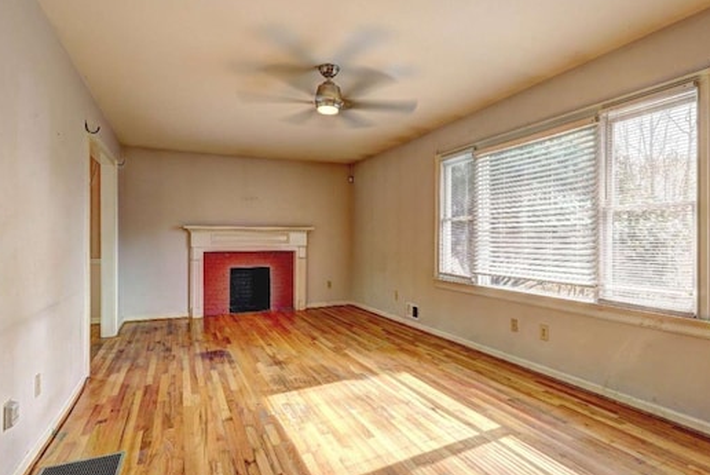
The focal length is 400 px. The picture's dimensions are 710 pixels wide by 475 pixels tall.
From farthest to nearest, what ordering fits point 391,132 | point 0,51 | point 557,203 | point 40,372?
point 391,132
point 557,203
point 40,372
point 0,51

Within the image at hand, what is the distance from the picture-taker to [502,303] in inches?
148

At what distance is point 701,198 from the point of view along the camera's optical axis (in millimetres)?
2343

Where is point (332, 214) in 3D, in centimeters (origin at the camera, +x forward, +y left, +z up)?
(681, 38, 40)

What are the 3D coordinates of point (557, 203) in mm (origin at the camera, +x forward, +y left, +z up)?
(3247, -1645, 278)

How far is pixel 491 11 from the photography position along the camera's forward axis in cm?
233

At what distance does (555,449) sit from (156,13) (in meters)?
3.32

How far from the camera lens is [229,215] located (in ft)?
20.1

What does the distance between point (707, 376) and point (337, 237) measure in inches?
204

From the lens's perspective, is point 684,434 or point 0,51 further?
point 684,434

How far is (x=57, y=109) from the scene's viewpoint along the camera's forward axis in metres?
2.51

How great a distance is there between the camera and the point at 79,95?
121 inches

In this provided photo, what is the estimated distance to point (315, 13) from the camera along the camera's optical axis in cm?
233

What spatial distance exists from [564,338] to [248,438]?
246 centimetres

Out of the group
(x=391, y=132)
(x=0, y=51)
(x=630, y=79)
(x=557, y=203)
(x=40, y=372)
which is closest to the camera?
(x=0, y=51)

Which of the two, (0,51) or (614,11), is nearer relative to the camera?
(0,51)

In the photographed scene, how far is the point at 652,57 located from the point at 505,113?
1261 millimetres

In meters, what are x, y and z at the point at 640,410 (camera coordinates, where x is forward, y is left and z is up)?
(2.60, -1.86, -1.13)

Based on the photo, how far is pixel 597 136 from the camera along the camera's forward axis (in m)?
2.92

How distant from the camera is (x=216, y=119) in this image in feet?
14.2

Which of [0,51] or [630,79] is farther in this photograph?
[630,79]

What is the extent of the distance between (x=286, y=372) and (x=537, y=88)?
3239 millimetres

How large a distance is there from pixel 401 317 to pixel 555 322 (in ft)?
7.93
